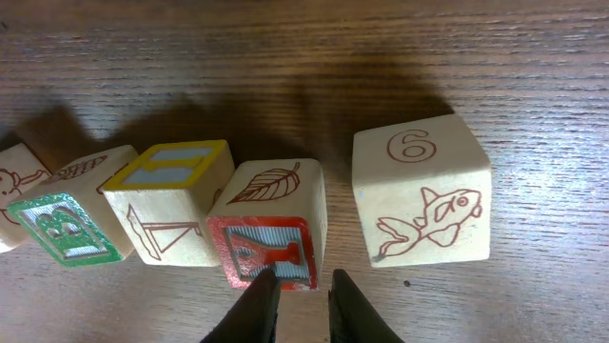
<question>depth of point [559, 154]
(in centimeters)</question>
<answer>around 9.2 cm</answer>
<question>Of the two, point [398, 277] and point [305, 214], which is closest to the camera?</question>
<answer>point [305, 214]</answer>
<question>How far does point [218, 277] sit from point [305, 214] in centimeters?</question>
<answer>around 9.1 cm</answer>
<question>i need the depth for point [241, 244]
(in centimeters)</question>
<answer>around 8.5 cm</answer>
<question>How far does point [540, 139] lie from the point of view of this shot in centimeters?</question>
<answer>around 9.0 cm</answer>
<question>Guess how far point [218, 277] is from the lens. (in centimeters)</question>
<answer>around 14.9 cm</answer>
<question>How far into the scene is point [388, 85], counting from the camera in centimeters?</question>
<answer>around 8.9 cm</answer>
